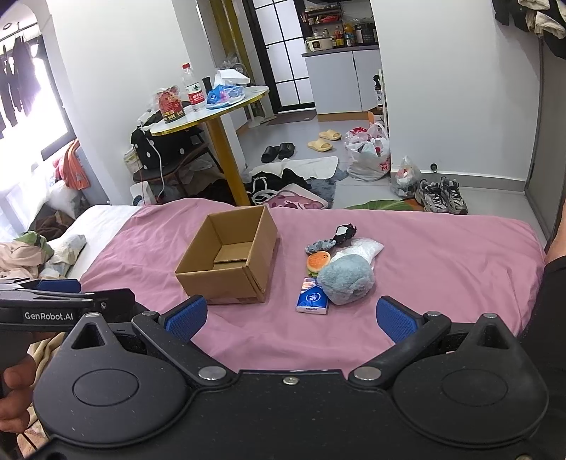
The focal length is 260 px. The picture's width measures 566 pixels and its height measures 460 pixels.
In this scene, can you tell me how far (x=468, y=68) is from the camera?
2.794ft

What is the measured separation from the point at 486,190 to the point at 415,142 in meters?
0.51

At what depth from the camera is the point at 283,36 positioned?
7.675 feet

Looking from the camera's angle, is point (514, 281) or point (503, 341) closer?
point (503, 341)

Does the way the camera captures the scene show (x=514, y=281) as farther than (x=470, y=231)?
No

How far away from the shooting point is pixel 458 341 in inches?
2.97

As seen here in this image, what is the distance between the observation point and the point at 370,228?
0.54m

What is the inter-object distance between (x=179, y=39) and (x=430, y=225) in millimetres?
1639

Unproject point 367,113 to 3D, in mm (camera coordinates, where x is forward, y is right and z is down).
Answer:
(2234, 720, -1141)

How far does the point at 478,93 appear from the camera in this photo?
0.91 m

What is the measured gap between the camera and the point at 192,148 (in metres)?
1.40

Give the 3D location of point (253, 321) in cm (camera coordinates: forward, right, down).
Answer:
(43.0, -6.3, 14.9)

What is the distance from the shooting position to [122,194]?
1.42 m

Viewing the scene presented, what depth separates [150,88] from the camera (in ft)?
4.29

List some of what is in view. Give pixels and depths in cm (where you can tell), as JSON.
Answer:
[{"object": "fluffy grey-blue ball", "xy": [347, 279], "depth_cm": 38.3}, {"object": "blue tissue pack", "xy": [311, 299], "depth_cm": 42.3}, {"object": "clear plastic pouch", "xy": [360, 247]}, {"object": "burger squishy", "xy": [318, 263]}]

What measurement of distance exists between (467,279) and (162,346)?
464 millimetres

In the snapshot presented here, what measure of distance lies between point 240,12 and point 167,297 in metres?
3.21

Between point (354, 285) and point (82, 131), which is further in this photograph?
point (82, 131)
